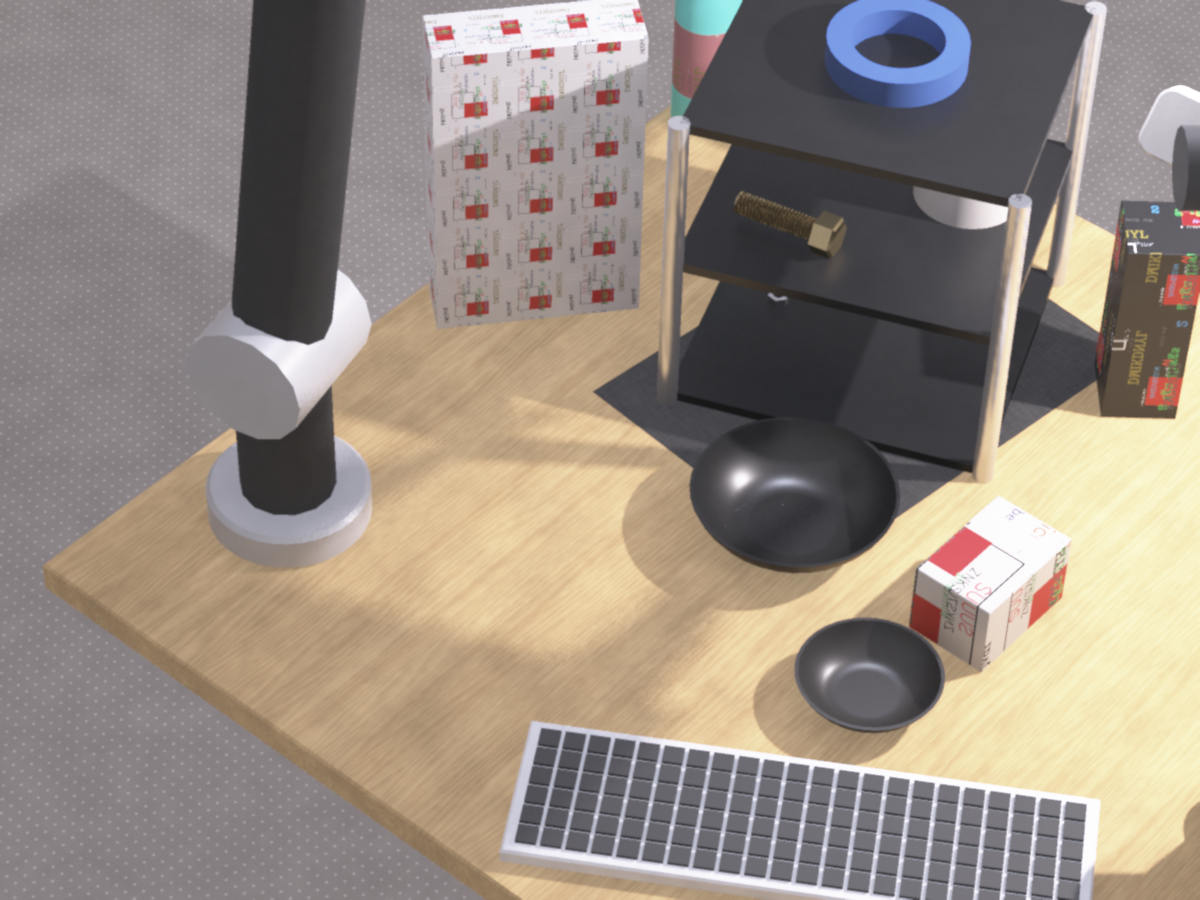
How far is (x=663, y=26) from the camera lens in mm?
4472

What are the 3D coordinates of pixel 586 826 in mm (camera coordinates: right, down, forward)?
(-10, 279, 2522)

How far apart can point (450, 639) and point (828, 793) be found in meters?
0.333

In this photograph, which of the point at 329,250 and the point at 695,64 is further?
the point at 695,64

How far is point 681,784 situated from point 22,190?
6.291 feet

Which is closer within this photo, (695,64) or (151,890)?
(695,64)

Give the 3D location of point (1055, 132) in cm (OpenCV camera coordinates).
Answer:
(57.9, -40.4, 433.0)

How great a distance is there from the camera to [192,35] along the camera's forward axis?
4.441 metres

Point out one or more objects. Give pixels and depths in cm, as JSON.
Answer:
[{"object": "bowl", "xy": [869, 674], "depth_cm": 265.1}, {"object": "keyboard", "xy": [788, 824], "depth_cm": 252.6}]

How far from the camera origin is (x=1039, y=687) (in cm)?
265.0

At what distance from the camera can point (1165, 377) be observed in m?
2.833

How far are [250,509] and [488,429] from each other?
0.758 ft

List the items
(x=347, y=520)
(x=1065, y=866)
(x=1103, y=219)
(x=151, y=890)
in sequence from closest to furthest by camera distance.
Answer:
(x=1065, y=866)
(x=347, y=520)
(x=151, y=890)
(x=1103, y=219)

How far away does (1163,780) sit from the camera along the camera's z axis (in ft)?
8.482

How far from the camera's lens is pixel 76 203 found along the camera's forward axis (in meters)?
4.197

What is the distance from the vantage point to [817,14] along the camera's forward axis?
276.8 centimetres

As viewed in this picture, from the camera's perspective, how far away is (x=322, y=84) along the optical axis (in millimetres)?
2395

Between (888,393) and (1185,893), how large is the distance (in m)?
0.554
